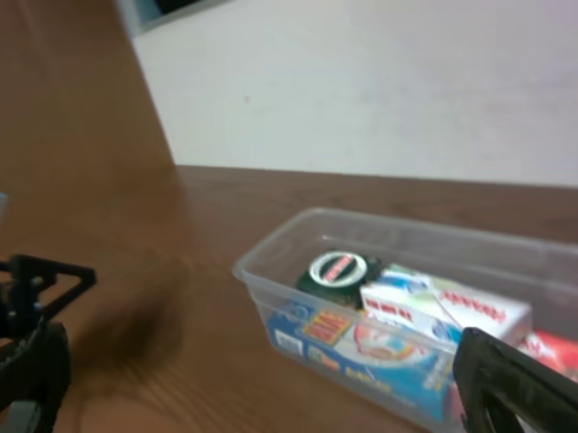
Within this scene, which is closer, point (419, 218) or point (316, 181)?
point (419, 218)

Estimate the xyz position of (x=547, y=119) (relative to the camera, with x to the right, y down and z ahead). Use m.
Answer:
(0.329, -0.124, 0.520)

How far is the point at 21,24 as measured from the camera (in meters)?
0.779

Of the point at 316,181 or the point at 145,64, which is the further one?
the point at 145,64

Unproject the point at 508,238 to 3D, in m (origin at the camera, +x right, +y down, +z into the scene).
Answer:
(0.168, 0.017, 0.312)

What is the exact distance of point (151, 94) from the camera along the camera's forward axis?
1023 mm

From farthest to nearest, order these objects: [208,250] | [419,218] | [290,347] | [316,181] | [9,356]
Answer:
1. [316,181]
2. [208,250]
3. [419,218]
4. [290,347]
5. [9,356]

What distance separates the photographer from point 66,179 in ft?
2.906

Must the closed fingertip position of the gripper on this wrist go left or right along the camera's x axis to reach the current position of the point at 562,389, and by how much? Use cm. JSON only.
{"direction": "right", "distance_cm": 5.1}

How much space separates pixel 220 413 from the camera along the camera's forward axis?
33.6 cm

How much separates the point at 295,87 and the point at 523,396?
0.716 meters

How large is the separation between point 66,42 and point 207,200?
500mm

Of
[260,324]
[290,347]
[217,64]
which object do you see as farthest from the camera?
[217,64]

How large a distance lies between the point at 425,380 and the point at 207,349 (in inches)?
8.73

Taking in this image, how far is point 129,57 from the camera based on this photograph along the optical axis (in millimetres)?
967

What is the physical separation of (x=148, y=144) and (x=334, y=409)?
89.9 centimetres

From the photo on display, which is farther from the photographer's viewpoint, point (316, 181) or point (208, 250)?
point (316, 181)

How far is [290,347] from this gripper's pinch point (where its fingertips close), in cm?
28.3

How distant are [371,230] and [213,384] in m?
0.211

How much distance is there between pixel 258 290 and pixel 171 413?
0.450ft

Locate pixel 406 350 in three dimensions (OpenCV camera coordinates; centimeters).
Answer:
(9.3, 10.7, 31.9)

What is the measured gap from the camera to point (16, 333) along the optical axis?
0.303 meters

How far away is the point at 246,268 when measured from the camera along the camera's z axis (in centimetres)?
36.0

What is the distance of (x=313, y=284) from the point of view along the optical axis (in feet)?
1.243

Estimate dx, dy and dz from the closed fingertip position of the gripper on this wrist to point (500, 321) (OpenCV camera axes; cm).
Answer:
(15.3, 3.9, 18.7)

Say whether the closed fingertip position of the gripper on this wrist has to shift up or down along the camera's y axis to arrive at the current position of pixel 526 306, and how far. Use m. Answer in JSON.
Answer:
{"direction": "down", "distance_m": 0.030}

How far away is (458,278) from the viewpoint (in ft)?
1.146
